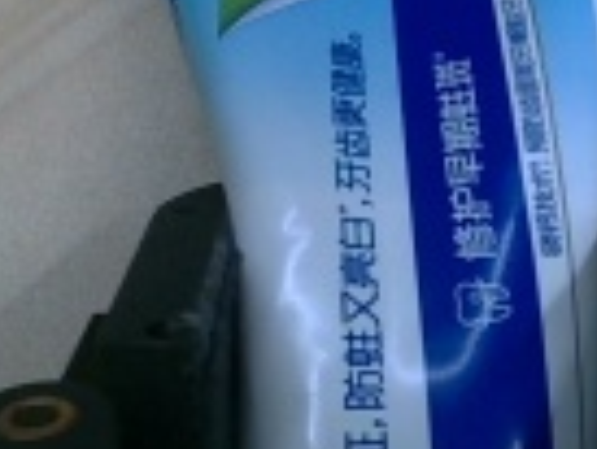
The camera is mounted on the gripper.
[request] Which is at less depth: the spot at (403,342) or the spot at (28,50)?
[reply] the spot at (403,342)
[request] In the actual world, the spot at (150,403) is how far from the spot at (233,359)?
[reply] 15 mm
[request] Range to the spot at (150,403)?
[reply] 71 mm
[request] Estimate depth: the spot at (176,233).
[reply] 87 mm
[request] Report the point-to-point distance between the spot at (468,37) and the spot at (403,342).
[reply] 29 mm
